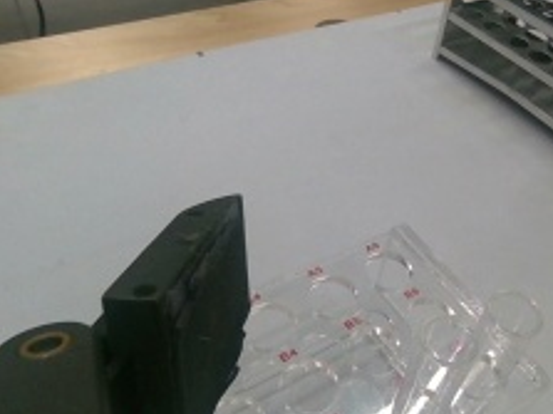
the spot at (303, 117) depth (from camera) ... 37.1 cm
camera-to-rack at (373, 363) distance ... 16.4 cm
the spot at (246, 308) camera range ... 11.0 cm
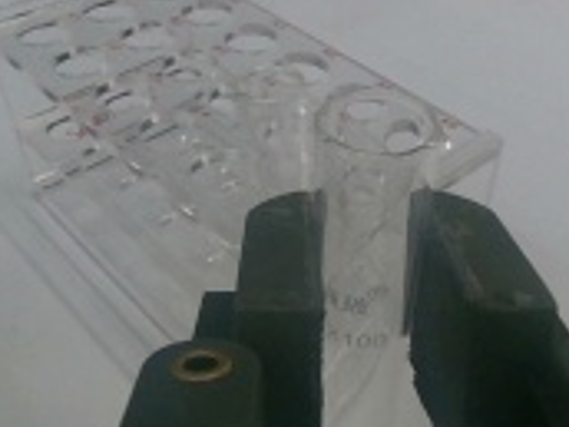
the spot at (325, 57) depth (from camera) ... 22.7 cm
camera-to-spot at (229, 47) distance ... 23.4 cm
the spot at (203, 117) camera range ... 20.7 cm
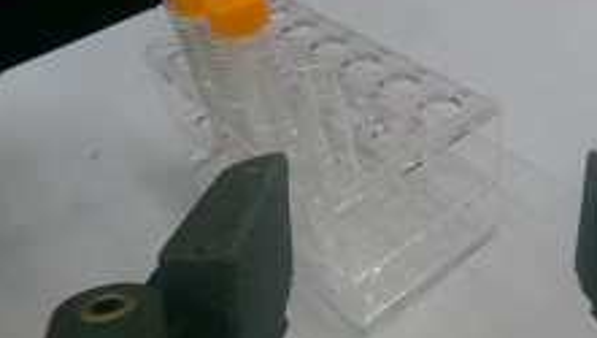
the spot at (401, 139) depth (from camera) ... 21.2 cm
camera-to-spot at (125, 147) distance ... 36.7 cm
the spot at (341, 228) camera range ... 19.8 cm
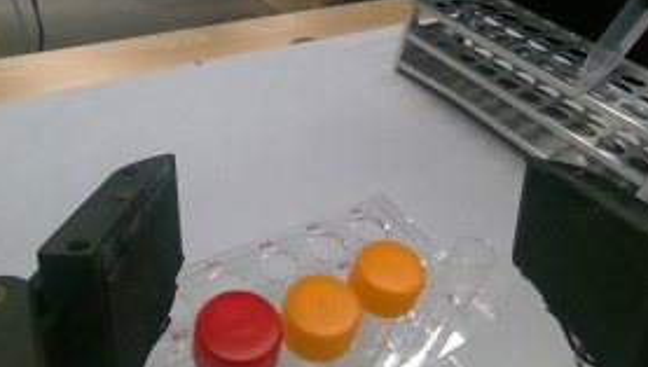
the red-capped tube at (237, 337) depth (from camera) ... 11.4 cm
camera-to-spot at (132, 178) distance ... 8.7 cm
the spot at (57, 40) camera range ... 172.5 cm
